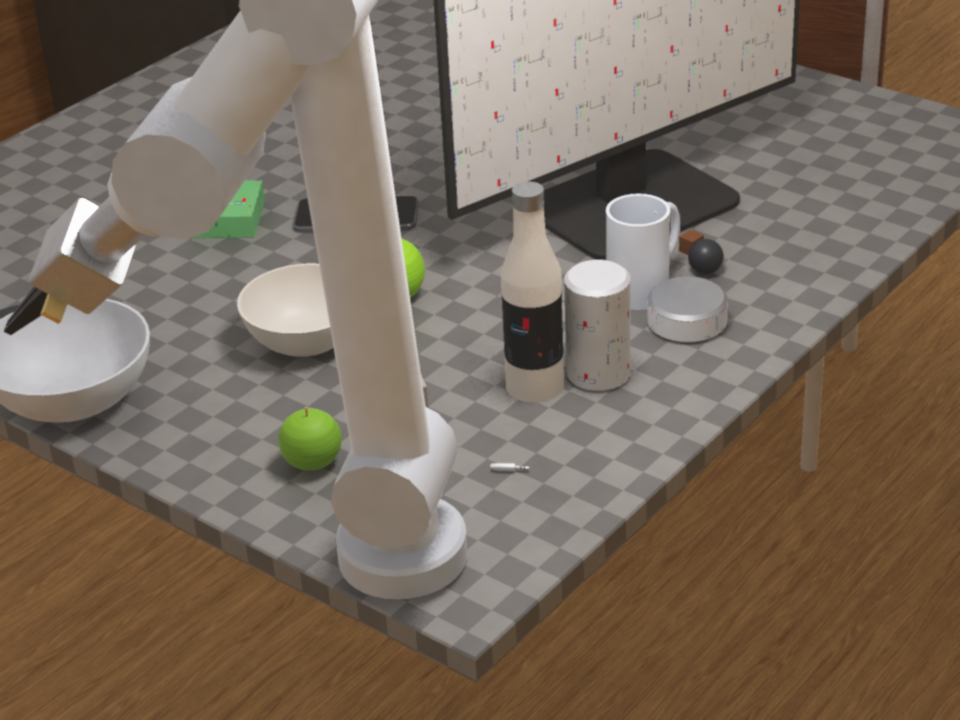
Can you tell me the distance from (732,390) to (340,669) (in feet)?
3.882

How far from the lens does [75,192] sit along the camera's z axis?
2.338 metres

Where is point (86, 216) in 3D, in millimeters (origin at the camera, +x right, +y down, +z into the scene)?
(-325, -118, 1566)

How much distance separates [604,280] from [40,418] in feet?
1.902

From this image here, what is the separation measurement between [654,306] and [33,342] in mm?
657

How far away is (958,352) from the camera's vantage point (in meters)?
3.541

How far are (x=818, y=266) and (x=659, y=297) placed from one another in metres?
0.216

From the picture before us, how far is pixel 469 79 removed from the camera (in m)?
2.006

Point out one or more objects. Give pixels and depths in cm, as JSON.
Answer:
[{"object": "bowl", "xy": [72, 362], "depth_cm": 201.2}]

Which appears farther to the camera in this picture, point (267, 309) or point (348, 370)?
point (267, 309)

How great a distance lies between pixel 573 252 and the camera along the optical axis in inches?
85.28

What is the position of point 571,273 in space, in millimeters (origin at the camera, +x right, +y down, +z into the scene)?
(92, -87, 1899)

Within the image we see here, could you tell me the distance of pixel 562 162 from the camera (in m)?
2.141

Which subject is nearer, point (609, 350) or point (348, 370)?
point (348, 370)

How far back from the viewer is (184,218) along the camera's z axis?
56.47 inches

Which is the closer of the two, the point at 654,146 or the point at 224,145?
the point at 224,145

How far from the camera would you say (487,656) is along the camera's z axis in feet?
5.380

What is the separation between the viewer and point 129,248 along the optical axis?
5.065 feet
